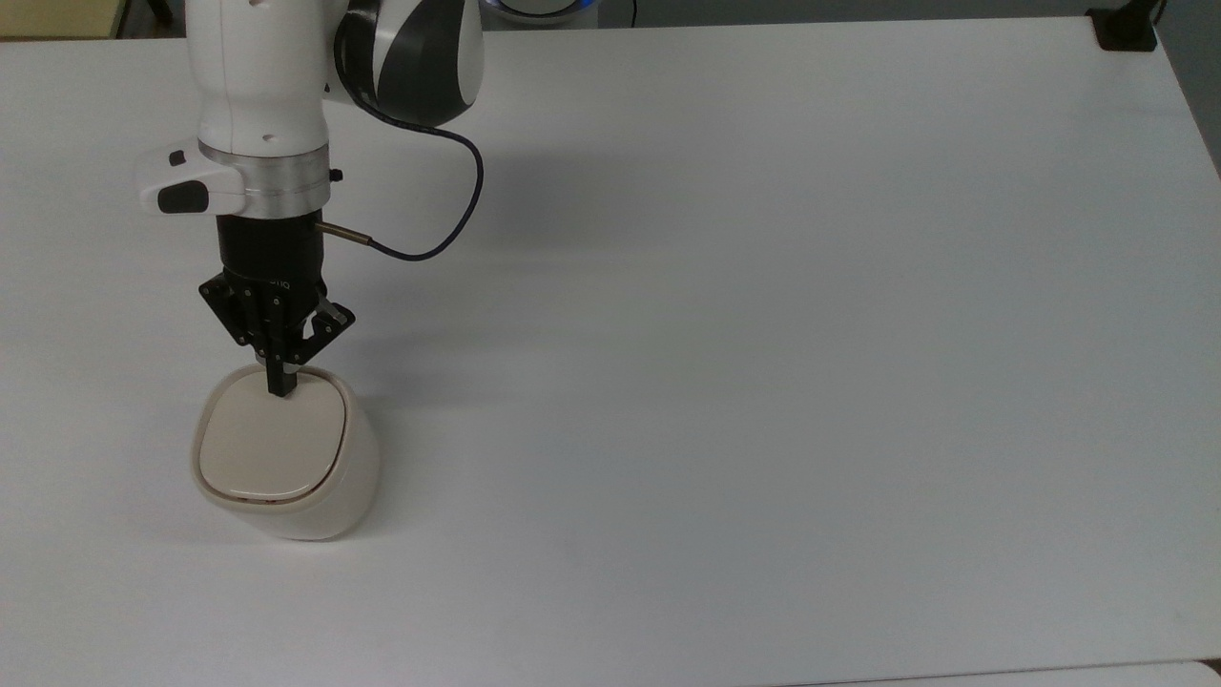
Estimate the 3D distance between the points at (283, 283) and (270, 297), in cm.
2.1
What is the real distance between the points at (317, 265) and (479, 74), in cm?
19.2
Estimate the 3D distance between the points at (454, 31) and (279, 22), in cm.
12.3
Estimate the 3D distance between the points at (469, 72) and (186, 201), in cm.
21.7
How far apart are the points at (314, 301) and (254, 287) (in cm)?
5.0
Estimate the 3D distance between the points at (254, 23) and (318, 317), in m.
0.230
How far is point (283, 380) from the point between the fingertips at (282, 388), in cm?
1.9
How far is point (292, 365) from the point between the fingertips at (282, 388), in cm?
3.4
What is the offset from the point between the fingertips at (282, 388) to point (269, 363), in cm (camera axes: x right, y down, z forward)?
-0.1, -2.3, -2.7
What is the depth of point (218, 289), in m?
0.687
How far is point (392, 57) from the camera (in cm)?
60.3
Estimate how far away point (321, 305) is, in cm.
66.7
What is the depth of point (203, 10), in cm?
52.4
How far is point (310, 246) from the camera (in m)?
0.640
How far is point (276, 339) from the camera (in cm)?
68.1
